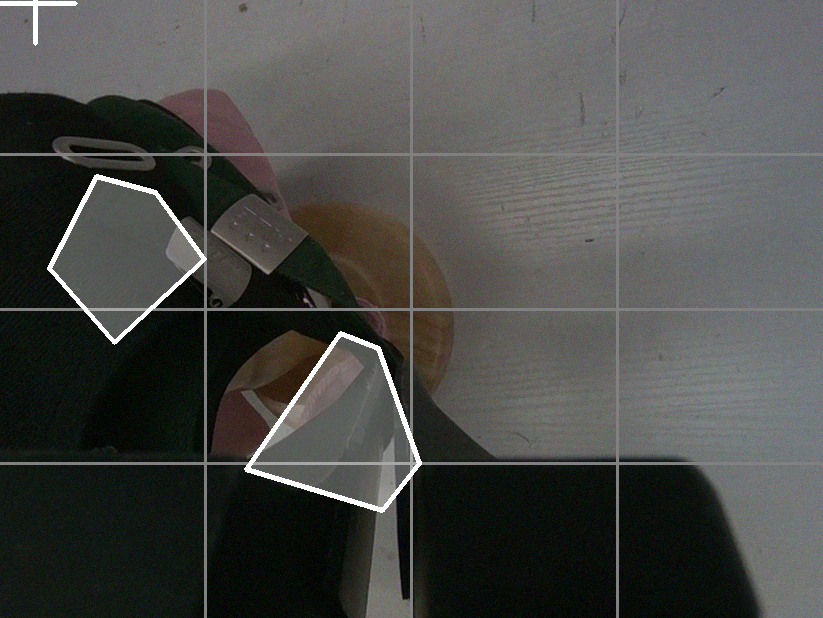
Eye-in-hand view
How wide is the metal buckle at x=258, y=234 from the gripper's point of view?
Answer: 22 mm.
